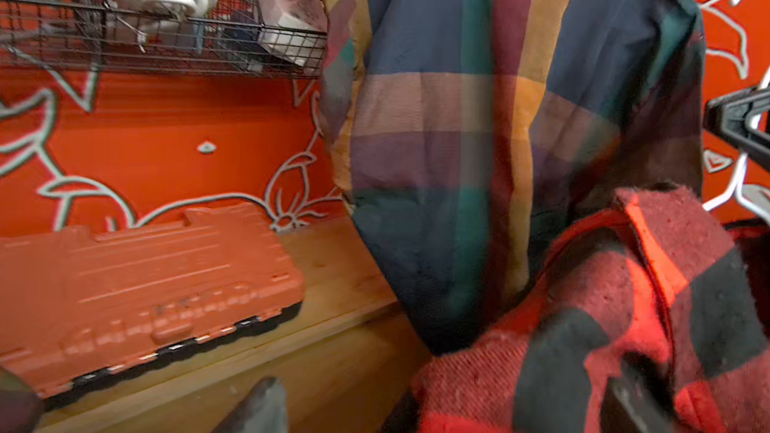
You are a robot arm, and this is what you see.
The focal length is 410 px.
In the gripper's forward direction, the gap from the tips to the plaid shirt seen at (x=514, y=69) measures 29 centimetres.
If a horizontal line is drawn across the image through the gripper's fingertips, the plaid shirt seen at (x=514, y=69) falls above it.
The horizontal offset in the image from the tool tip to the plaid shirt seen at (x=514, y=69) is 6 centimetres to the right.
